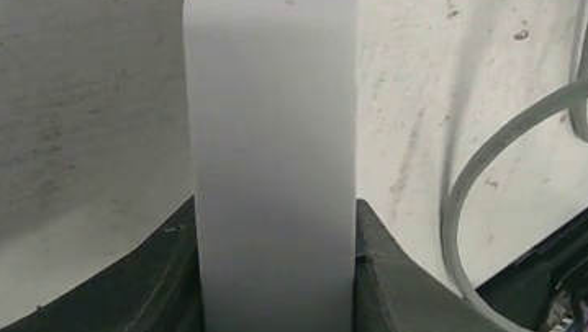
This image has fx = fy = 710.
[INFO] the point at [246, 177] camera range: 0.097 m
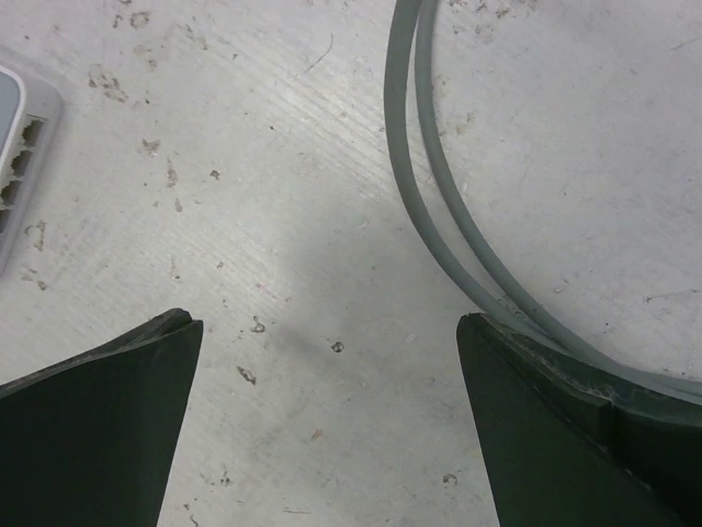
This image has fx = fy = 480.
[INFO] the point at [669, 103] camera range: 0.189 m
